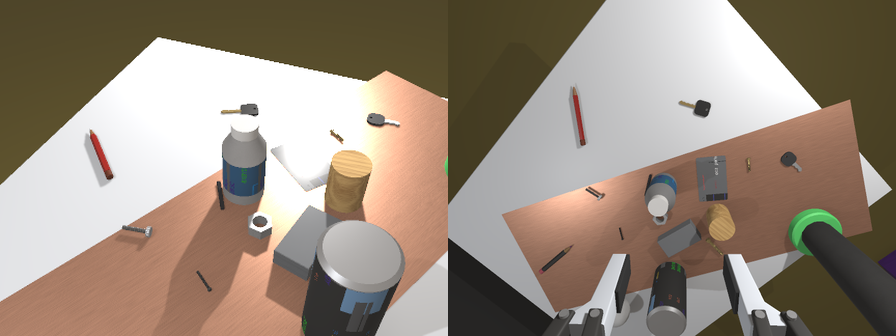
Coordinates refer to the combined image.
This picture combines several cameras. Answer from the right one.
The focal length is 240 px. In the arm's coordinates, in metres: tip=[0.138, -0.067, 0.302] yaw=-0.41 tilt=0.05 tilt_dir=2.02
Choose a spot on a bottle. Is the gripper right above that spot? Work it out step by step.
Bottle: pixel (660, 194)
Where the gripper would land: (682, 165)
Gap right in the picture ≈ -0.031 m
Gap up in the picture ≈ -0.024 m
Picture right, in the arm's axes = (cos(yaw), sin(yaw)) = (cos(-0.41), sin(-0.41)) = (0.917, -0.399)
Picture up, in the arm's axes = (-sin(yaw), cos(yaw)) = (0.399, 0.917)
Move = gap right · picture right + gap up · picture up = -0.031 · (0.917, -0.399) + (-0.024) · (0.399, 0.917) = (-0.038, -0.010) m
New position = tip + move = (0.138, -0.067) + (-0.038, -0.010) = (0.100, -0.077) m
Length of the move = √((-0.038)² + (-0.010)²) = 0.039 m
Lined up (within 0.02 m)? 0.039 ≥ 0.02, so no
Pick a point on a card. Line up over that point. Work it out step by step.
Card: pixel (712, 178)
Where the gripper would land: (682, 165)
Gap right in the picture ≈ 0.056 m
Gap up in the picture ≈ -0.025 m
Picture right, in the arm's axes = (cos(yaw), sin(yaw)) = (cos(-0.41), sin(-0.41)) = (0.917, -0.399)
Picture up, in the arm's axes = (-sin(yaw), cos(yaw)) = (0.399, 0.917)
Move = gap right · picture right + gap up · picture up = 0.056 · (0.917, -0.399) + (-0.025) · (0.399, 0.917) = (0.041, -0.045) m
New position = tip + move = (0.138, -0.067) + (0.041, -0.045) = (0.179, -0.112) m
Length of the move = √(0.041² + (-0.045)²) = 0.061 m
Already lined up (within 0.02 m)? 0.061 ≥ 0.02, so no
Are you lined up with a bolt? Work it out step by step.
Bolt: pixel (748, 163)
Where the gripper would land: (682, 165)
Gap right in the picture ≈ 0.120 m
Gap up in the picture ≈ 0.004 m
Picture right, in the arm's axes = (cos(yaw), sin(yaw)) = (cos(-0.41), sin(-0.41)) = (0.917, -0.399)
Picture up, in the arm's axes = (-sin(yaw), cos(yaw)) = (0.399, 0.917)
Move = gap right · picture right + gap up · picture up = 0.120 · (0.917, -0.399) + 0.004 · (0.399, 0.917) = (0.112, -0.044) m
New position = tip + move = (0.138, -0.067) + (0.112, -0.044) = (0.250, -0.111) m
Length of the move = √(0.112² + (-0.044)²) = 0.120 m
Lined up (within 0.02 m)? 0.120 ≥ 0.02, so no
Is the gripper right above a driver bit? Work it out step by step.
Driver bit: pixel (648, 183)
Where the gripper would land: (682, 165)
Gap right in the picture ≈ -0.064 m
Gap up in the picture ≈ -0.034 m
Picture right, in the arm's axes = (cos(yaw), sin(yaw)) = (cos(-0.41), sin(-0.41)) = (0.917, -0.399)
Picture up, in the arm's axes = (-sin(yaw), cos(yaw)) = (0.399, 0.917)
Move = gap right · picture right + gap up · picture up = -0.064 · (0.917, -0.399) + (-0.034) · (0.399, 0.917) = (-0.072, -0.006) m
New position = tip + move = (0.138, -0.067) + (-0.072, -0.006) = (0.066, -0.073) m
Length of the move = √((-0.072)² + (-0.006)²) = 0.072 m
Lined up (within 0.02 m)? 0.072 ≥ 0.02, so no
